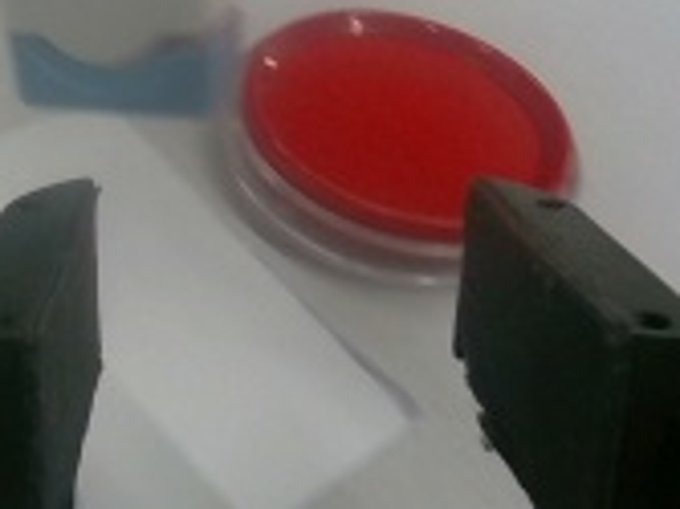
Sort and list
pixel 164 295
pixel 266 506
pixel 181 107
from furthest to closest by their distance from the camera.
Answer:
1. pixel 164 295
2. pixel 266 506
3. pixel 181 107

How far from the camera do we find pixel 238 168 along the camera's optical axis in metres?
0.20

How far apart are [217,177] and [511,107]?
71 mm

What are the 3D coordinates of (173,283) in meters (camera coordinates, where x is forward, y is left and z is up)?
(0.172, 0.033, -0.006)

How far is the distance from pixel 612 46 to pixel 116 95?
0.20m

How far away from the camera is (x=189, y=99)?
0.10 m

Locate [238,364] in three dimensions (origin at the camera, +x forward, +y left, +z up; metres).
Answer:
(0.164, 0.019, -0.020)

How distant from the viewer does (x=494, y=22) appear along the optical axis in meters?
0.26

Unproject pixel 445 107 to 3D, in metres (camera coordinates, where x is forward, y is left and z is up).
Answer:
(0.208, -0.024, 0.034)

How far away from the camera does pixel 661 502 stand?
0.08 metres

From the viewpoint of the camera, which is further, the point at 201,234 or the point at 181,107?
the point at 201,234

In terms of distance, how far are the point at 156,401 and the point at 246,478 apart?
2.1 cm

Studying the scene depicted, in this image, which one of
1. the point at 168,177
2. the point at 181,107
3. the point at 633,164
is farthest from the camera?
the point at 633,164

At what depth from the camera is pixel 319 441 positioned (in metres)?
0.16

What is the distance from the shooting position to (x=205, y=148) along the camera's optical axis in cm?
20.0

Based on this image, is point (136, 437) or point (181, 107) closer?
point (181, 107)

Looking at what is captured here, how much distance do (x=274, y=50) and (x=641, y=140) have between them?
0.10 m

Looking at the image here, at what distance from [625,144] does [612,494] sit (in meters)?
0.17

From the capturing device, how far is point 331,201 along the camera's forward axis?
0.18 m

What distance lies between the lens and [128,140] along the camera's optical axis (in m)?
0.20

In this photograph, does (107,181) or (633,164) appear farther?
(633,164)

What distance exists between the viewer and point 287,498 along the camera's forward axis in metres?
0.15

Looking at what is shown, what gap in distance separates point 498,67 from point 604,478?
15.7 cm
